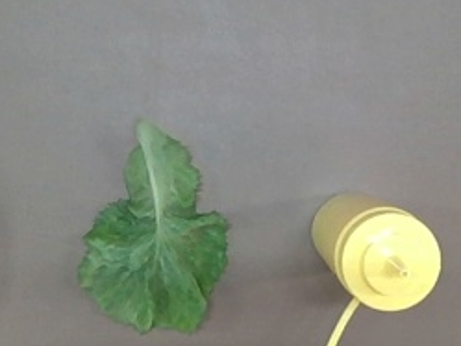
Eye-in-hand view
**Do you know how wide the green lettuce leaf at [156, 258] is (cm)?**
I'd say 10.9 cm.

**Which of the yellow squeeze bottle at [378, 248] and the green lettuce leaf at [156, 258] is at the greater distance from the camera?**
I'd go with the green lettuce leaf.

